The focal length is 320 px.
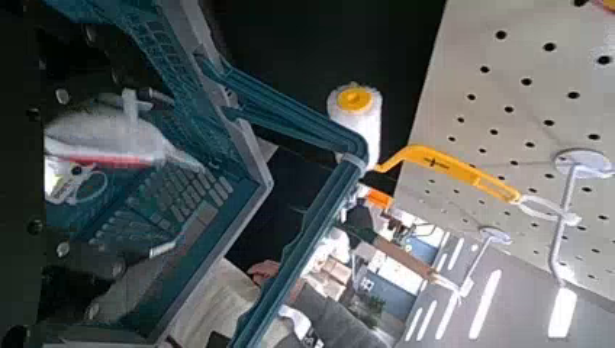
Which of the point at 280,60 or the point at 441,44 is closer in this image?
the point at 441,44

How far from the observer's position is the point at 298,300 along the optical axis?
69.6 centimetres

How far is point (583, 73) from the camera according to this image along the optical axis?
196 millimetres

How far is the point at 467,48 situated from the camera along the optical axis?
22.4cm

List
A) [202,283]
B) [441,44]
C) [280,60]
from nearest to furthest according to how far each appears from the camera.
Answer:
1. [441,44]
2. [202,283]
3. [280,60]

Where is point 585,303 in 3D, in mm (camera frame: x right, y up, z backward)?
(2663, -1222, -3022)

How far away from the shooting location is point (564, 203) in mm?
233

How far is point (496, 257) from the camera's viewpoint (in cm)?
420.1

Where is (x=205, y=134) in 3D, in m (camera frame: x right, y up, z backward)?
(-0.106, 0.045, -0.321)

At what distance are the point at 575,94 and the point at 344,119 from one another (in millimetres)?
156

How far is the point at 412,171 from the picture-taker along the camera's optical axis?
15.21 inches

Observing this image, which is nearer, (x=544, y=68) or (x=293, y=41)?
(x=544, y=68)

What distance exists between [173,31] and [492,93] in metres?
0.231

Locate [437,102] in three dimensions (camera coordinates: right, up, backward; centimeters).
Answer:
(11.4, 6.7, -27.9)

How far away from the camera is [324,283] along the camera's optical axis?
4.643 ft

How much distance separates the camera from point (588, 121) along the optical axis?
0.717 ft

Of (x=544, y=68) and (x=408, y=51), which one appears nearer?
(x=544, y=68)

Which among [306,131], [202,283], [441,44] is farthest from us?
[202,283]

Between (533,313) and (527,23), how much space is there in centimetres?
421.0

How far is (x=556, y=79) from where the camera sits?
8.16 inches

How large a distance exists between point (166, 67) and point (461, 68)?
0.744 ft

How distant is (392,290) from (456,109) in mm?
6601

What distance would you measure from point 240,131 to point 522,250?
37.7cm
